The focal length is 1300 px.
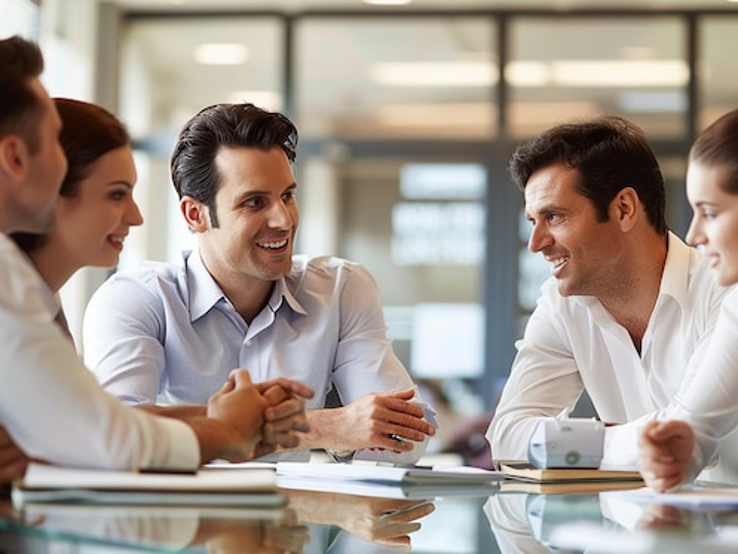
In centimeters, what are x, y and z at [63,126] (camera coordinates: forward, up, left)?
(223, 26, 53)

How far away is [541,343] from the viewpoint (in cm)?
318

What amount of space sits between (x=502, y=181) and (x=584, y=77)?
30.7 inches

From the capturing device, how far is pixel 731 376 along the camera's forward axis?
2.23m

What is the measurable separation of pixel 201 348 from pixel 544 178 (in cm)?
94

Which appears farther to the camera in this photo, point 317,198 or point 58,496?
point 317,198

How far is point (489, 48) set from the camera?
302 inches

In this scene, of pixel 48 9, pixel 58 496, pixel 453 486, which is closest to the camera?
pixel 58 496

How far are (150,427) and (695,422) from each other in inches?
38.8

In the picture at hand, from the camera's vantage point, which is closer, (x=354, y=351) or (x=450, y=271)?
(x=354, y=351)

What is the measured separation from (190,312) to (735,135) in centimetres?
145

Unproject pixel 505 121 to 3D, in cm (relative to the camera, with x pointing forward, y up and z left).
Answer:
(760, 91, -80)

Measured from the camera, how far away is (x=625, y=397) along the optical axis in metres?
3.10

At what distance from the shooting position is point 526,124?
761 cm

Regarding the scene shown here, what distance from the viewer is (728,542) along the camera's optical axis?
142cm

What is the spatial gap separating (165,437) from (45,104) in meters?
0.52

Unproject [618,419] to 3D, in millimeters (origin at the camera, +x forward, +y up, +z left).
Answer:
(3188, -349, -611)

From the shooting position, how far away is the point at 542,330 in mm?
3185

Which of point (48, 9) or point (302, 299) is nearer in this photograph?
point (302, 299)

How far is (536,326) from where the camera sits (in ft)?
10.5

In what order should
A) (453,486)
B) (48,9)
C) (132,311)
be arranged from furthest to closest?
(48,9) > (132,311) > (453,486)

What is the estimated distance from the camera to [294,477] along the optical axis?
2.23 metres

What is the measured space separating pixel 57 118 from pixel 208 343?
1.21 meters
